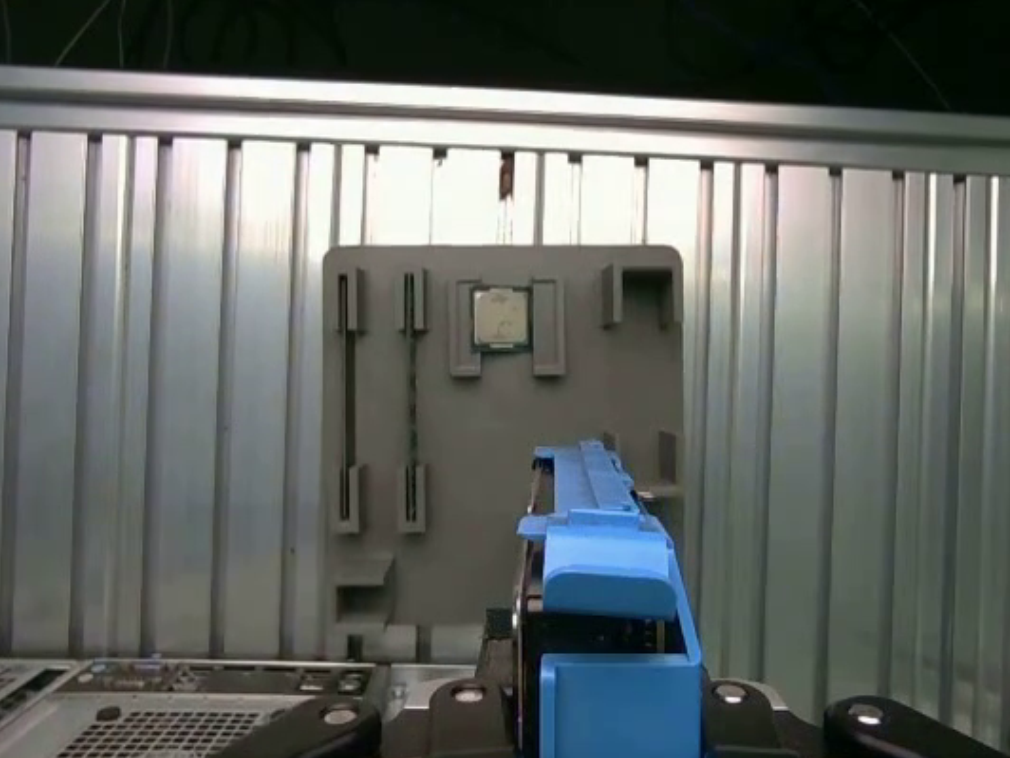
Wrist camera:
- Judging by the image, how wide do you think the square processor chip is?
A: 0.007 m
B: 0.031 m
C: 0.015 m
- B
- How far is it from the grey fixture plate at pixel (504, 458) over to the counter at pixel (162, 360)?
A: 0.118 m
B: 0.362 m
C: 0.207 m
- C
